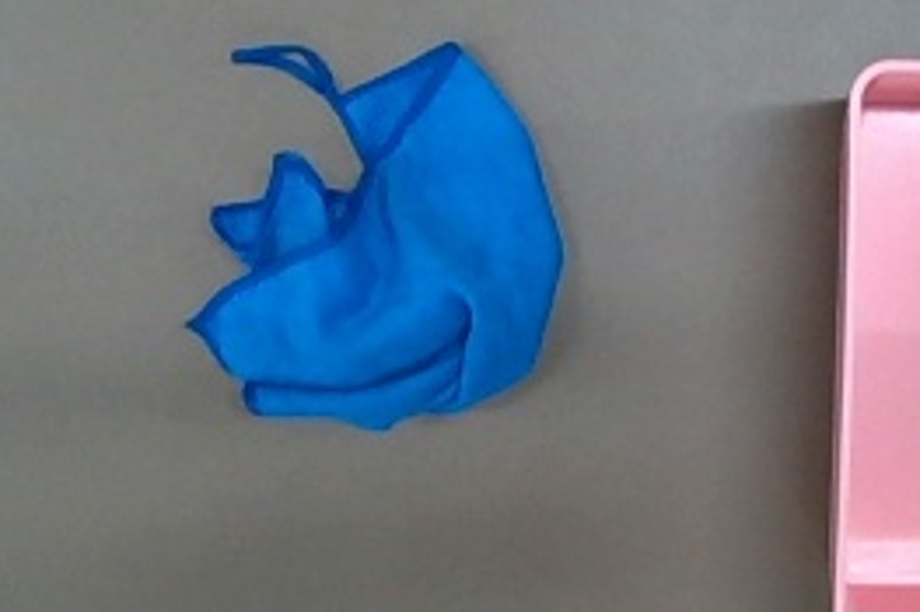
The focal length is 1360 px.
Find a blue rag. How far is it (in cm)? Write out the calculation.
Location: (393, 299)
Opposite edges: (359, 423), (405, 69)
Apparent size = √((405 − 359)² + (423 − 69)²) = 357 px
True size ≈ 15.5 cm
Distance from the camera = focal length × true size ÷ apparent size = 1360 × 15.5 ÷ 357 = 59.0 cm
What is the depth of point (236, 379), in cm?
61.5
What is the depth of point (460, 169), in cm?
59.1
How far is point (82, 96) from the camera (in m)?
0.60
